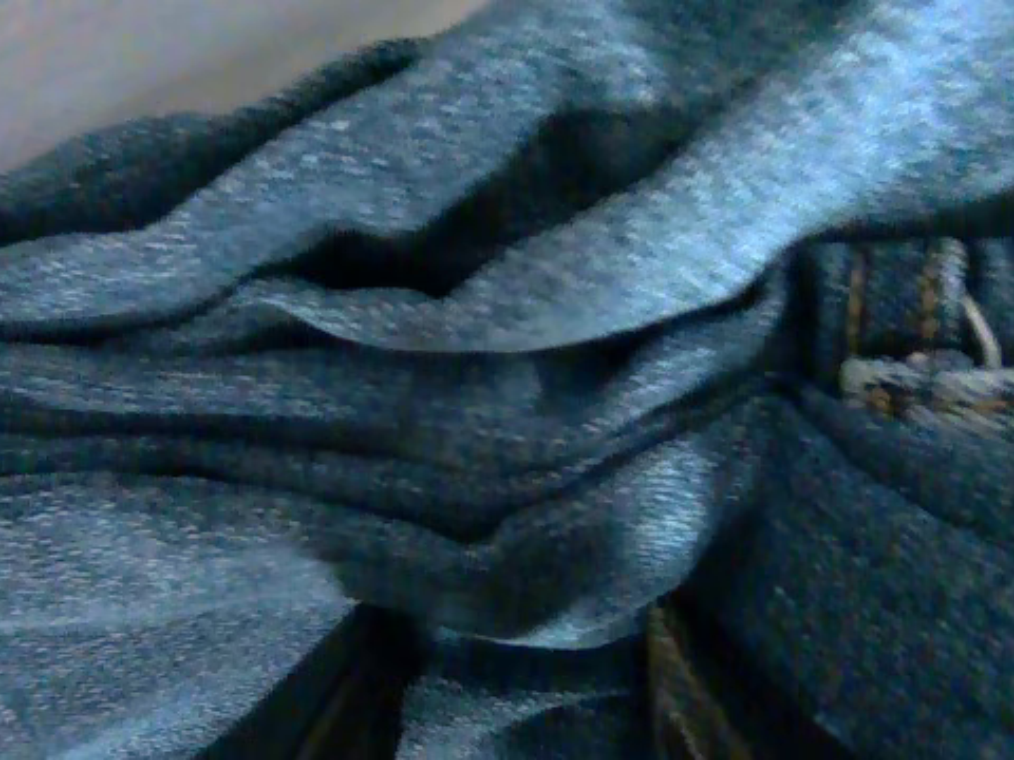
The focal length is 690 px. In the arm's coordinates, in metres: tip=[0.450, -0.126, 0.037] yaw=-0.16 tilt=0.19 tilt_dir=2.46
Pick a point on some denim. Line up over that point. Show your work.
Denim: pixel (529, 362)
Going straight down, the gripper lands at: (525, 624)
Gap right in the picture ≈ 0.000 m
Gap up in the picture ≈ 0.036 m
Picture right, in the arm's axes = (cos(yaw), sin(yaw)) = (cos(-0.16), sin(-0.16)) = (0.987, -0.159)
Picture up, in the arm's axes = (-sin(yaw), cos(yaw)) = (0.159, 0.987)
Move = gap right * picture right + gap up * picture up = 0.000 * (0.987, -0.159) + 0.036 * (0.159, 0.987) = (0.006, 0.036) m
New position = tip + move = (0.450, -0.126) + (0.006, 0.036) = (0.456, -0.090) m
Length of the move = sqrt(0.006^2 + 0.036^2) = 0.036 m
Lined up already (within 0.02 m)? 0.036 >= 0.02, so no
